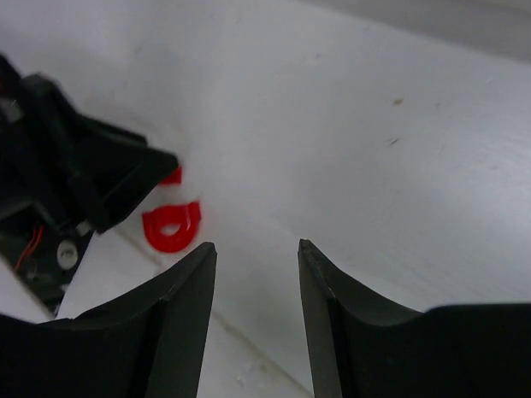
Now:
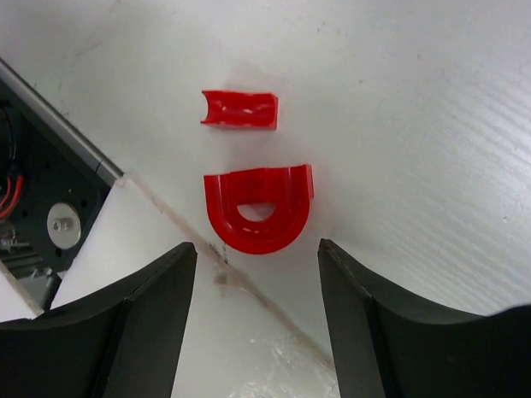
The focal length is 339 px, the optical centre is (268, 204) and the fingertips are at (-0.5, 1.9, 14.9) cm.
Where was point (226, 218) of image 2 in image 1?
[154, 234]
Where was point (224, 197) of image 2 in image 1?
[153, 223]
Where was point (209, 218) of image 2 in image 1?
[145, 236]
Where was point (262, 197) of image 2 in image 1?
[171, 221]
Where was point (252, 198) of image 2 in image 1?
[166, 222]
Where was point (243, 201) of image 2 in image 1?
[163, 224]
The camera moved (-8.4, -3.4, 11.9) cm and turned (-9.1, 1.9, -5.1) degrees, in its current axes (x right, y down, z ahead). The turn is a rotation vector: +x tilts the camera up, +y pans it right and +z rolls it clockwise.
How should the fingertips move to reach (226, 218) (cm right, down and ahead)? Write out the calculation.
In image 1: (154, 234)
Lens distortion: small
Without the rotation = (154, 234) rotated by (9.1, -1.9, 5.1) degrees = (141, 169)
Disparity in x = 141 - 226 = -85 px
Pixels from centre = 141 - 268 = -127 px
Depth = (focal length * move right - pixels from centre * move ahead) / disparity = (339 * (-8.4) - (-127) * 11.9) / (-85) = (-2847.6 - (-1511.3)) / (-85) = -1336.3 / (-85) = 15.7 cm
Right of the camera = (x - centre x) * depth / focal length = (226 - 268) * 15.7 / 339 = -1.9 cm
Down from the camera = (y - centre y) * depth / focal length = (218 - 204) * 15.7 / 339 = 0.6 cm
From the fingertips = (right, down, depth) - fingertips = (-1.9, 0.6, 15.7) - (-0.5, 1.9, 14.9) = (-1.4, -1.3, 0.8) cm
Is that point where the fingertips would close? no
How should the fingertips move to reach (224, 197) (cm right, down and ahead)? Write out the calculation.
In image 1: (153, 223)
Lens distortion: small
Without the rotation = (153, 223) rotated by (9.1, -1.9, 5.1) degrees = (141, 158)
Disparity in x = 141 - 224 = -83 px
Pixels from centre = 141 - 268 = -127 px
Depth = (focal length * move right - pixels from centre * move ahead) / disparity = (339 * (-8.4) - (-127) * 11.9) / (-83) = (-2847.6 - (-1511.3)) / (-83) = -1336.3 / (-83) = 16.1 cm
Right of the camera = (x - centre x) * depth / focal length = (224 - 268) * 16.1 / 339 = -2.1 cm
Down from the camera = (y - centre y) * depth / focal length = (197 - 204) * 16.1 / 339 = -0.3 cm
From the fingertips = (right, down, depth) - fingertips = (-2.1, -0.3, 16.1) - (-0.5, 1.9, 14.9) = (-1.6, -2.2, 1.2) cm
Is that point where the fingertips would close? no
